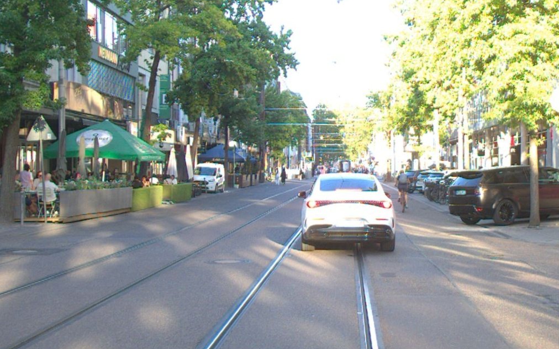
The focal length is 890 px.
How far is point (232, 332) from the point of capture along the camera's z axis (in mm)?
8599

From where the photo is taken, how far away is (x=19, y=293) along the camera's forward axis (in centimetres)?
1180

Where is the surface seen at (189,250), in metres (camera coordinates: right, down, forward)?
(-1.76, 1.43, 17.74)

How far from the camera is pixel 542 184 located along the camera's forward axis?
2712cm

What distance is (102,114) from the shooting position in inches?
1669

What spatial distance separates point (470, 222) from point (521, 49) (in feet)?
19.6

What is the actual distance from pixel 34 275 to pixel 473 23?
16570 mm

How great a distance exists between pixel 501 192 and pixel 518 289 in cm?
1553

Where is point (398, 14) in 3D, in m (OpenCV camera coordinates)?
(7.43, -9.53, 55.18)

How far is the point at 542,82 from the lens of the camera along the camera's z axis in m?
25.0

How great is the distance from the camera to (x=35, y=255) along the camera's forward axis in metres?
17.0

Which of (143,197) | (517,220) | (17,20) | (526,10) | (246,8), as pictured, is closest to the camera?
(17,20)

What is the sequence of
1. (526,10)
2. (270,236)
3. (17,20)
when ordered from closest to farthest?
1. (270,236)
2. (17,20)
3. (526,10)

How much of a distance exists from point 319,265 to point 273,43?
42.7 metres

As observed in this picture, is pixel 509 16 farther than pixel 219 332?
Yes

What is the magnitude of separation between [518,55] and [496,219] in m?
4.82

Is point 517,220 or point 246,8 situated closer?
point 517,220

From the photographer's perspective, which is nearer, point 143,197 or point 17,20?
point 17,20

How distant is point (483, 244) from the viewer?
18815mm

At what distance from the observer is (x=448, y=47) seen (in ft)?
88.4

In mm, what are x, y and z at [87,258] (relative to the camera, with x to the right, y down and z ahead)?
(-3446, 1435, 16506)

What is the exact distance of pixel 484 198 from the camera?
26.4 metres

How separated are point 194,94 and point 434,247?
122ft
